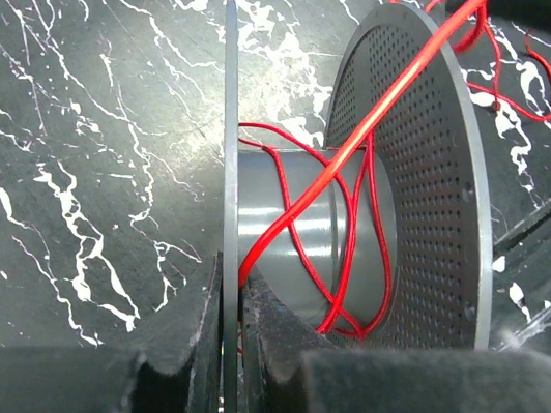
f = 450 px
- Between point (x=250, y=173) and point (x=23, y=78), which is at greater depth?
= point (x=23, y=78)
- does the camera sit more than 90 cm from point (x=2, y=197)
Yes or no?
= No
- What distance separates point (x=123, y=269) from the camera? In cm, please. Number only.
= 35.7
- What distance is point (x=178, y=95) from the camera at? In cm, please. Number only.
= 36.3
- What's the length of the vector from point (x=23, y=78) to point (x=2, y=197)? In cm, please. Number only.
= 9.8
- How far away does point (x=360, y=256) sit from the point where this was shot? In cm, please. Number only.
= 16.9
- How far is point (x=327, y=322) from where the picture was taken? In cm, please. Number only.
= 17.7
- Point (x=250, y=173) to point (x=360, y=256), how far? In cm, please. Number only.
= 5.2
